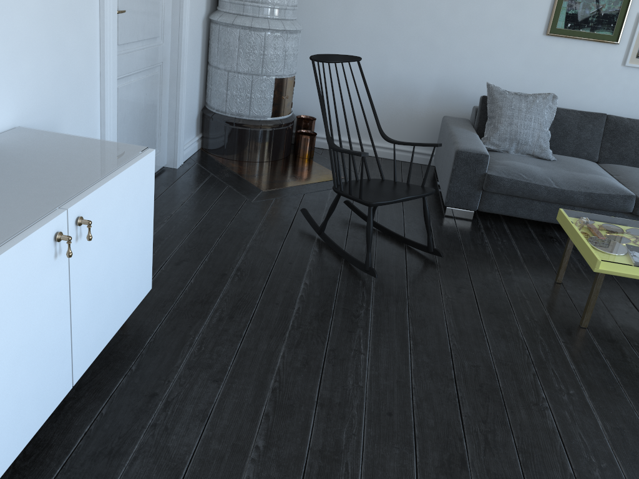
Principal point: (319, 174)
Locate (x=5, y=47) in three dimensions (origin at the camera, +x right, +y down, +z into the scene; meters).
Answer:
(-1.14, -0.46, 1.99)

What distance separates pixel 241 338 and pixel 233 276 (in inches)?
19.1

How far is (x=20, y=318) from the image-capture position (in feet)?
4.53

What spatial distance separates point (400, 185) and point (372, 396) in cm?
138

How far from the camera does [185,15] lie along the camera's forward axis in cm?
364

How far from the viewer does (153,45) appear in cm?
341

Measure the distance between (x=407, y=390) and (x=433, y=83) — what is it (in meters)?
3.03

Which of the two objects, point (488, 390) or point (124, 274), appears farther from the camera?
point (488, 390)

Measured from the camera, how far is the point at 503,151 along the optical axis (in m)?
4.00

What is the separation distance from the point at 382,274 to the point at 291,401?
1.07 meters

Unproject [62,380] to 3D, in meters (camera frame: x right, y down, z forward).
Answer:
(-0.77, 0.62, 1.65)

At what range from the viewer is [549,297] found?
113 inches

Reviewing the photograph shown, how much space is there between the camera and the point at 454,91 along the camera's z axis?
4595 millimetres

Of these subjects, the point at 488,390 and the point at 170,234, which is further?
the point at 170,234

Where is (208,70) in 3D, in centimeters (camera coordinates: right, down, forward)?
(-86, -80, 428)

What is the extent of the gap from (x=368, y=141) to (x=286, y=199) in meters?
1.40

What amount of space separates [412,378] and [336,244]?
1.03m

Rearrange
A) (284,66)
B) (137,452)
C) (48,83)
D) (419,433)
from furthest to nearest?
(284,66), (48,83), (419,433), (137,452)

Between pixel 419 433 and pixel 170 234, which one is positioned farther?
pixel 170 234

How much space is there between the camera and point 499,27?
439 cm

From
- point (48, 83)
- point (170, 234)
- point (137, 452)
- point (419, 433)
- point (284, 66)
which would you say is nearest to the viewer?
point (137, 452)

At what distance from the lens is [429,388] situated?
2.10 meters

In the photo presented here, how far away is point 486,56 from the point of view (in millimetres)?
4474
